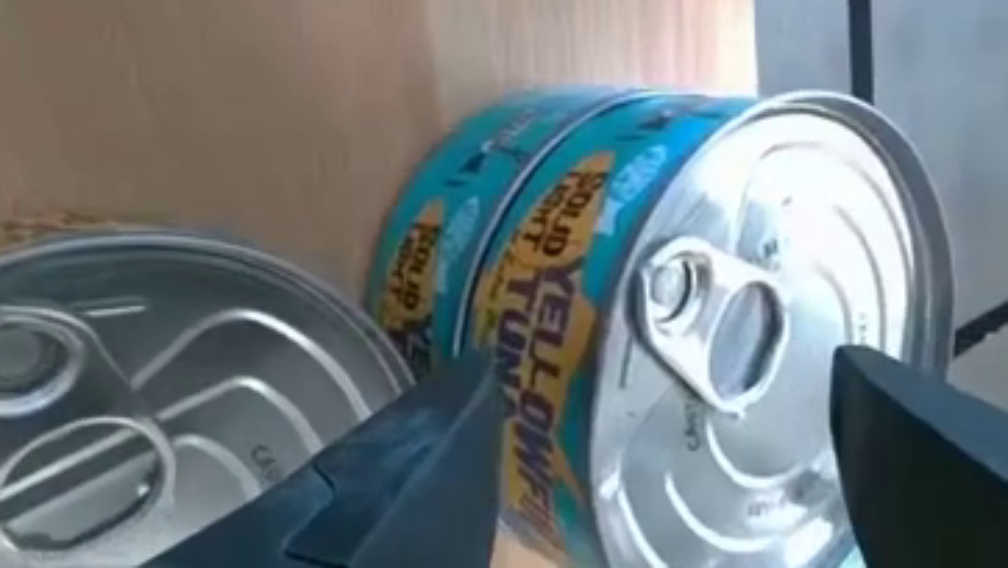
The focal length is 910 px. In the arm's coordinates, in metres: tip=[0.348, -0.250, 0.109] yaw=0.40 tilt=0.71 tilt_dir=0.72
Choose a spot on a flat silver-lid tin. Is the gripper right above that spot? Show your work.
Flat silver-lid tin: pixel (34, 427)
Where the gripper would land: (631, 363)
Gap right in the image ≈ -0.063 m
Gap up in the image ≈ -0.002 m
Image right, in the arm's axes = (cos(yaw), sin(yaw)) = (cos(0.40), sin(0.40)) = (0.921, 0.389)
Image up, in the arm's axes = (-sin(yaw), cos(yaw)) = (-0.389, 0.921)
Move = gap right · image right + gap up · image up = -0.063 · (0.921, 0.389) + (-0.002) · (-0.389, 0.921) = (-0.057, -0.026) m
Goal = tip + move = (0.348, -0.250) + (-0.057, -0.026) = (0.291, -0.276) m
Distance to move = √((-0.057)² + (-0.026)²) = 0.063 m
Lined up (within 0.02 m)? 0.063 ≥ 0.02, so no
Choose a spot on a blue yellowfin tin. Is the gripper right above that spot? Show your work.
Blue yellowfin tin: pixel (647, 396)
Where the gripper would land: (631, 363)
Gap right in the image ≈ 0.003 m
Gap up in the image ≈ -0.005 m
Image right, in the arm's axes = (cos(yaw), sin(yaw)) = (cos(0.40), sin(0.40)) = (0.921, 0.389)
Image up, in the arm's axes = (-sin(yaw), cos(yaw)) = (-0.389, 0.921)
Move = gap right · image right + gap up · image up = 0.003 · (0.921, 0.389) + (-0.005) · (-0.389, 0.921) = (0.005, -0.003) m
Goal = tip + move = (0.348, -0.250) + (0.005, -0.003) = (0.353, -0.253) m
Distance to move = √(0.005² + (-0.003)²) = 0.006 m
Lined up (within 0.02 m)? 0.006 < 0.02, so yes
